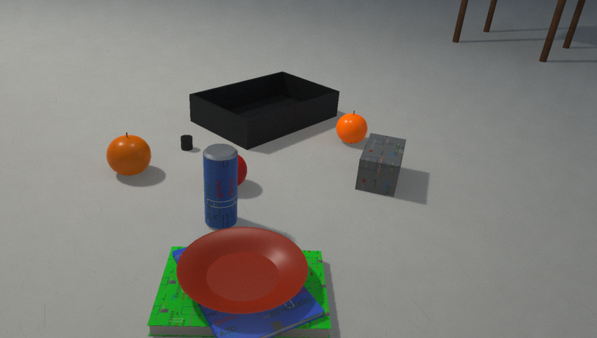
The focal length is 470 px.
From where the camera stands, is the bin at column 260, row 103 or point column 317, row 269 closer? point column 317, row 269
From where the camera stands, is the plate at column 242, row 270 or the box at column 380, row 165 closer? the plate
From where the camera stands, is point column 229, row 322 or the can at column 220, row 185 closer? point column 229, row 322
